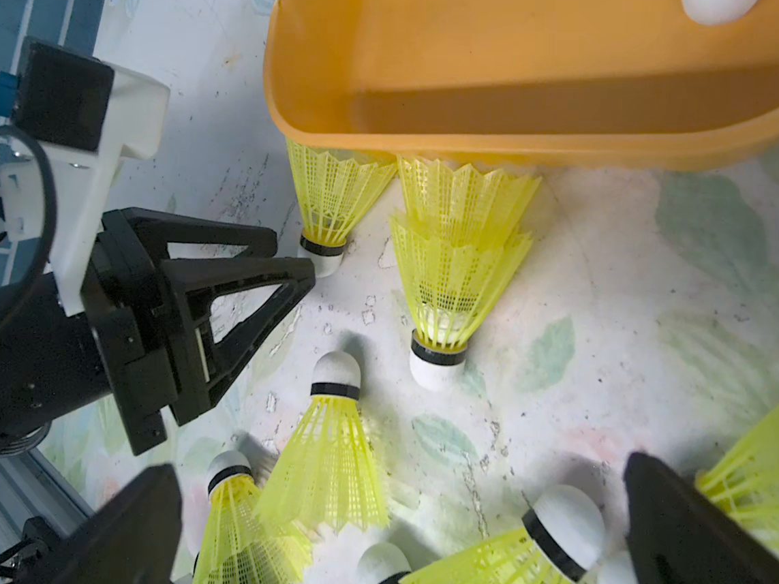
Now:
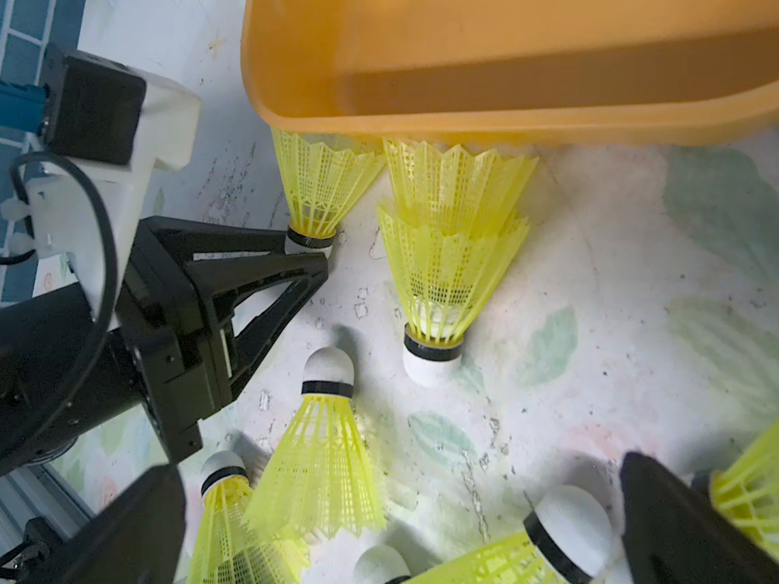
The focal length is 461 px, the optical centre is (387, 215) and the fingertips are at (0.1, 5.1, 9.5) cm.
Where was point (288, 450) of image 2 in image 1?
[296, 449]
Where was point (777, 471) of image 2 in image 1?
[755, 469]
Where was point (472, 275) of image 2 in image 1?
[478, 285]
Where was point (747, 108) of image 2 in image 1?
[733, 138]
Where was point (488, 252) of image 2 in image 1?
[493, 263]
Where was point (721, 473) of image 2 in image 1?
[705, 473]
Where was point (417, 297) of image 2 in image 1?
[426, 304]
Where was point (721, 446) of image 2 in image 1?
[706, 448]
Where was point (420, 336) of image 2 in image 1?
[427, 341]
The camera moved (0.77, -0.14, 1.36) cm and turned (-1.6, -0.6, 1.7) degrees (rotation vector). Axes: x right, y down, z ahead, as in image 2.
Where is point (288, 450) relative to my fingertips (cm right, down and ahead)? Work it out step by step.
Same point in image 1: (296, 449)
Lens distortion: small
Without the rotation = (296, 449) rotated by (1.6, 0.6, -1.7) degrees = (309, 435)
Parallax in x = 309 - 288 = 21 px
Pixels from centre = 309 - 387 = -78 px
Depth = (focal length * move right - pixels from centre * move ahead) / parallax = (461 * 0.77 - (-78) * 1.36) / 21 = (354.97 - (-106.08)) / 21 = 461.05 / 21 = 22.0 cm
Right of the camera ≈ -4.7 cm
Down from the camera ≈ 10.4 cm
From the fingertips = (right, down, depth) - fingertips = (-4.7, 10.4, 22.0) - (0.1, 5.1, 9.5) = (-4.8, 5.3, 12.5) cm
Would closing now pinch that exact spot? no
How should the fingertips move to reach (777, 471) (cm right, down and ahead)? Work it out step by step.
Same point in image 1: (755, 469)
Lens distortion: small
Without the rotation = (755, 469) rotated by (1.6, 0.6, -1.7) degrees = (765, 444)
Parallax in y = 444 - 471 = -27 px
Pixels from centre = 444 - 215 = 229 px
Depth = (focal length * move down - pixels from centre * move ahead) / parallax = (461 * (-0.14) - 229 * 1.36) / (-27) = (-64.54 - 311.44) / (-27) = -375.98 / (-27) = 13.9 cm
Right of the camera ≈ 11.8 cm
Down from the camera ≈ 7.2 cm
From the fingertips = (right, down, depth) - fingertips = (11.8, 7.2, 13.9) - (0.1, 5.1, 9.5) = (11.7, 2.1, 4.4) cm
Would closing now pinch that exact spot? no
